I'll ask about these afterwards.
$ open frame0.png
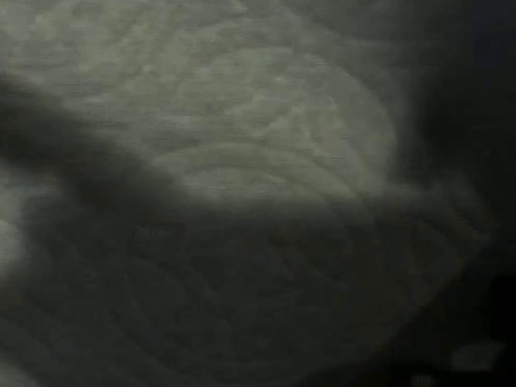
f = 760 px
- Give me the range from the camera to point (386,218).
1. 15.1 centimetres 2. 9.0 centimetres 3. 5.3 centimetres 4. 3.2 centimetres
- 1.
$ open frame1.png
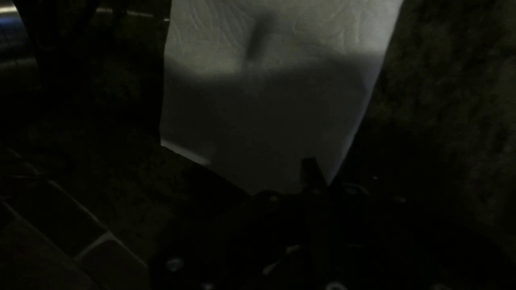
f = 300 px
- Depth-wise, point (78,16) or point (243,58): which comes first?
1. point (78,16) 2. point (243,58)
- 2.
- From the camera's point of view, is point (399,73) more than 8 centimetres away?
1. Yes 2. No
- 1.
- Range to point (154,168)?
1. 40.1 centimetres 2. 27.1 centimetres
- 2.
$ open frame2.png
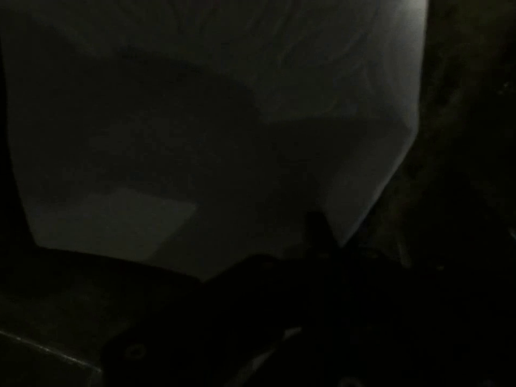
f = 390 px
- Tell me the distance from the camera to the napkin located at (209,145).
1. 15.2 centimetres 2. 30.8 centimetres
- 1.
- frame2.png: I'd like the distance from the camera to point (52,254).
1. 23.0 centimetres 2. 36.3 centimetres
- 1.
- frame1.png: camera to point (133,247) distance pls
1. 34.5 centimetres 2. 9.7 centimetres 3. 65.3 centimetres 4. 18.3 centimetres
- 1.
